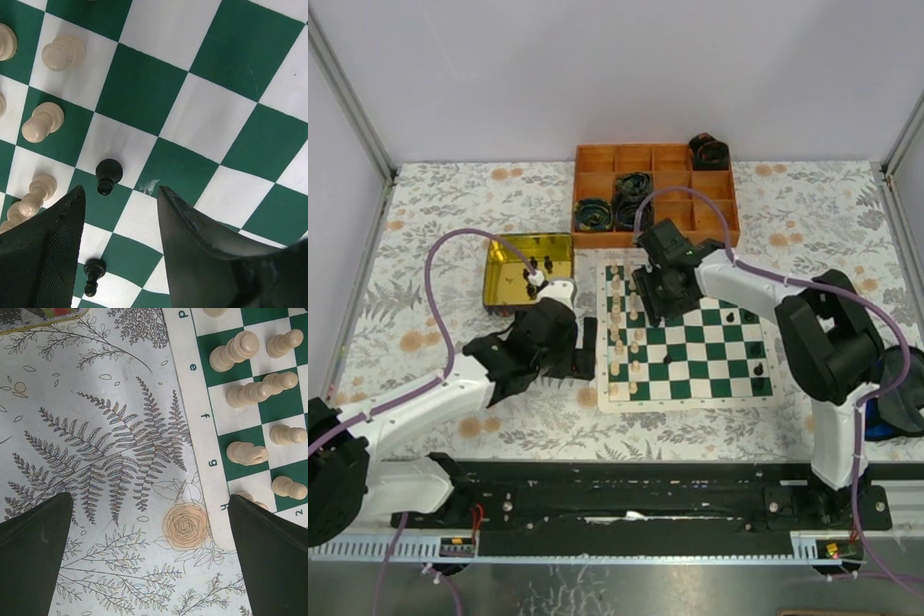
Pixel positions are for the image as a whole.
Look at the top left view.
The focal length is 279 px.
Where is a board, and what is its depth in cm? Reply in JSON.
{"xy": [208, 115], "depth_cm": 14.4}
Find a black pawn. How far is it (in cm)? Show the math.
Pixel: (107, 174)
Opposite edges: (97, 177), (121, 177)
Apparent span = 121 - 97 = 24 px
Actual span ≈ 1.3 cm
Depth = focal length · actual span / apparent span = 279 · 1.3 / 24 = 15.1 cm
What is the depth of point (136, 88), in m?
0.141
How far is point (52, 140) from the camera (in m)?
0.158
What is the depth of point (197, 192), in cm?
16.4
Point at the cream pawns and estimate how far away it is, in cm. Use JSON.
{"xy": [42, 122], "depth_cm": 13.2}
